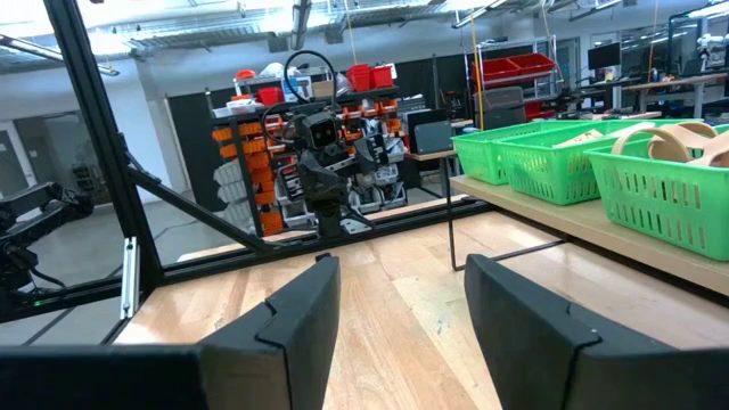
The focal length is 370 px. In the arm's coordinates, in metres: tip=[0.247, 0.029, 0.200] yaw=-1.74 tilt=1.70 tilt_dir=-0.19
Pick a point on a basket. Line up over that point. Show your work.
Basket: pixel (664, 195)
Where the gripper would land: below the image
Offset right in the image ~ 0.170 m
Offset up in the image ~ 0.118 m
Image right, in the arm's axes = (cos(yaw), sin(yaw)) = (cos(-1.74), sin(-1.74)) = (-0.168, -0.986)
Image up, in the arm's axes = (-sin(yaw), cos(yaw)) = (0.986, -0.168)
Move = offset right * image right + offset up * image up = 0.170 * (-0.168, -0.986) + 0.118 * (0.986, -0.168) = (0.088, -0.187) m
Goal = tip + move = (0.247, 0.029) + (0.088, -0.187) = (0.335, -0.158) m
Distance to move = sqrt(0.088**2 + (-0.187)**2) = 0.207 m
Already lined up (within 0.02 m)? 0.207 >= 0.02, so no
